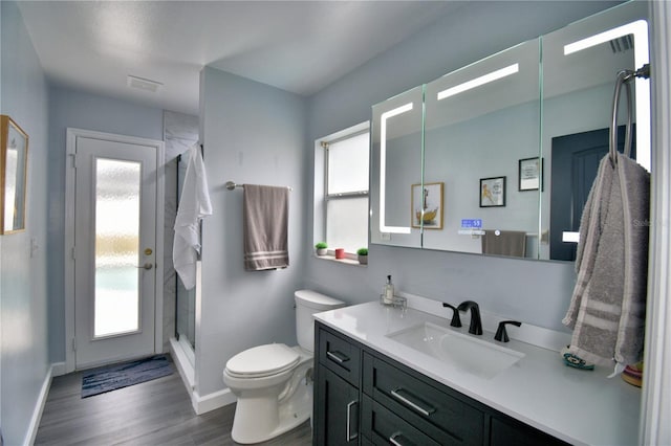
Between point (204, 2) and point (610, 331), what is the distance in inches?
84.6

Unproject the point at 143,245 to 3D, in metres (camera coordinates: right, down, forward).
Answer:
(-1.95, 0.23, 3.03)

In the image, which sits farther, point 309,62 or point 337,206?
point 337,206

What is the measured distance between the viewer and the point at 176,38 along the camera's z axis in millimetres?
1858

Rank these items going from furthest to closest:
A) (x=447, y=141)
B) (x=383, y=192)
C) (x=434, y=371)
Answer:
1. (x=383, y=192)
2. (x=447, y=141)
3. (x=434, y=371)

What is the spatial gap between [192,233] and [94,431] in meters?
1.43

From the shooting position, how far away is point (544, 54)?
1.18 metres

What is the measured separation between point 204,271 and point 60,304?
5.41 ft

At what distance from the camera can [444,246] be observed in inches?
59.5

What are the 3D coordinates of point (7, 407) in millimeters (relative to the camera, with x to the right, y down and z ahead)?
(-1538, 869, 1401)

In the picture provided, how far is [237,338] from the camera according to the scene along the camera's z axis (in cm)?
236

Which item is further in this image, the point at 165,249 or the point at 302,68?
the point at 165,249

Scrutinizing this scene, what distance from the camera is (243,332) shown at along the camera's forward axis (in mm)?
2389

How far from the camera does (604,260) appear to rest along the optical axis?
80 centimetres

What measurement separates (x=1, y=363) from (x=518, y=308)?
2274mm

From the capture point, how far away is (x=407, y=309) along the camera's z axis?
5.76ft

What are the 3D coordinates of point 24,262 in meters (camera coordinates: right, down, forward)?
(-1.83, 0.23, 1.76)

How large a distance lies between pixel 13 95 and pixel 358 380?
7.13ft

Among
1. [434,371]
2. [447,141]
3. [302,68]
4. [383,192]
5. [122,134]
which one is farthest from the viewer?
[122,134]

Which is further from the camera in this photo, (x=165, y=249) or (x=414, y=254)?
(x=165, y=249)

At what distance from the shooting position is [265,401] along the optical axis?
194 cm

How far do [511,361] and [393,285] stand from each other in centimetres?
78

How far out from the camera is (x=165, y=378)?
8.71ft
